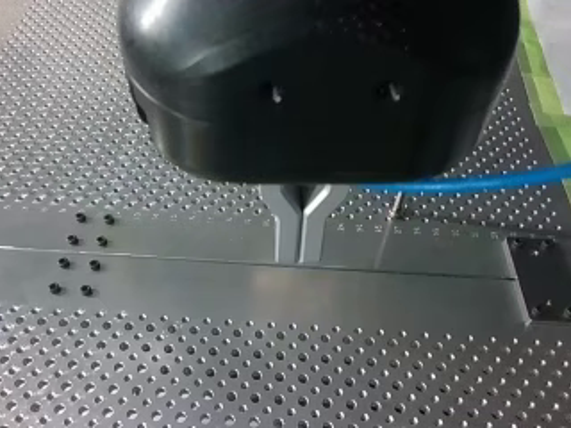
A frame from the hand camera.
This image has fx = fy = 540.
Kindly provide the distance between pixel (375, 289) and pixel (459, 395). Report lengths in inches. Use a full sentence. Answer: The distance separating pixel (375, 289) and pixel (459, 395) is roughly 5 inches.
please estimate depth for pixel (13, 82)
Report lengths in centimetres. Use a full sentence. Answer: The camera is separated from pixel (13, 82) by 72 centimetres.
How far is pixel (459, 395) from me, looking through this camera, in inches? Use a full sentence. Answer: Pixel (459, 395) sits 18 inches from the camera.
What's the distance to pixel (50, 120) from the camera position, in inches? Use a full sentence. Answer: Looking through the camera, pixel (50, 120) is about 26 inches away.
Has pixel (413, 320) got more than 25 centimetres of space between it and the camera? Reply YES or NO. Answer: YES
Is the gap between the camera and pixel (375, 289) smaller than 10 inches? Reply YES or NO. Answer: NO
